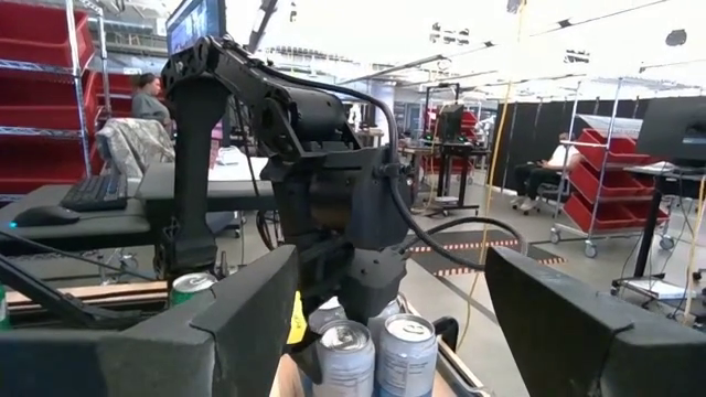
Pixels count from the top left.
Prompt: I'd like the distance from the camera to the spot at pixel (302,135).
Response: 309 mm.

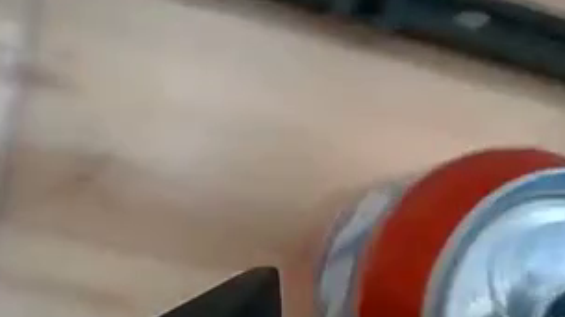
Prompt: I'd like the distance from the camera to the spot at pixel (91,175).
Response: 207 mm.

